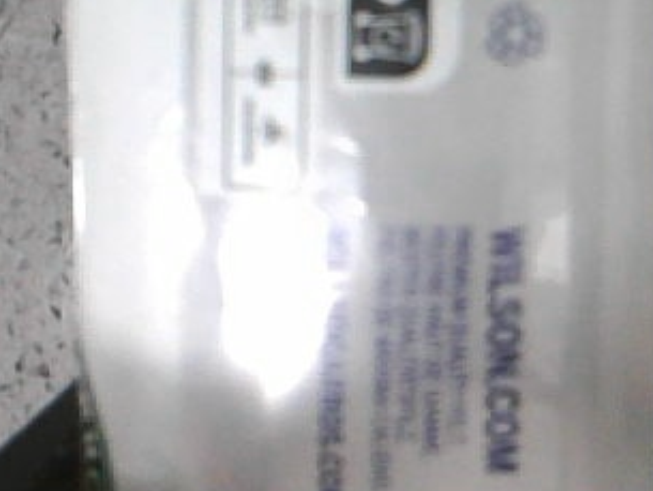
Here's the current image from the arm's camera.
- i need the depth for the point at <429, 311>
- 74 millimetres
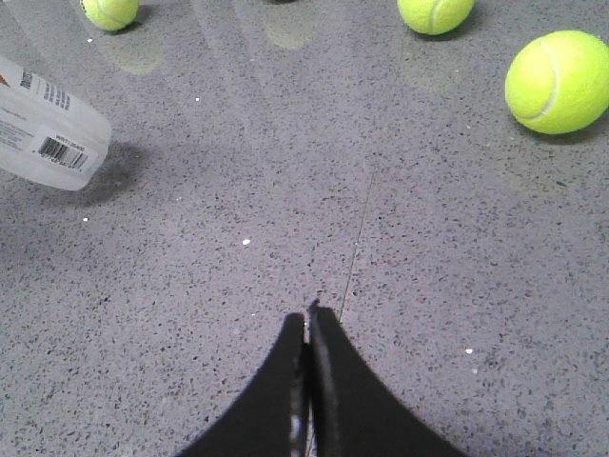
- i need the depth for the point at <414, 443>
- 63 millimetres
